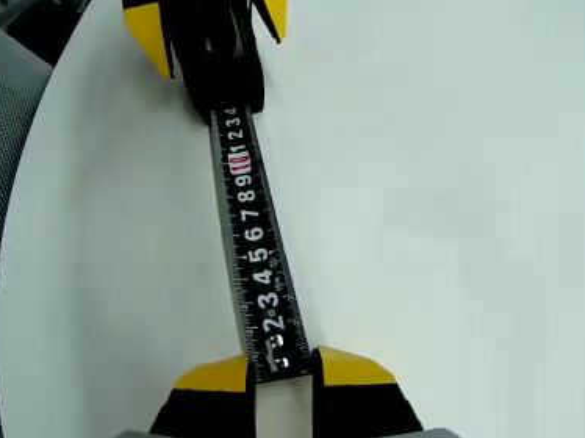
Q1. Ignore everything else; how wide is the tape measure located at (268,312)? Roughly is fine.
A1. 25 mm

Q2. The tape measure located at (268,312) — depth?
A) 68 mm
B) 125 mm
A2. B) 125 mm

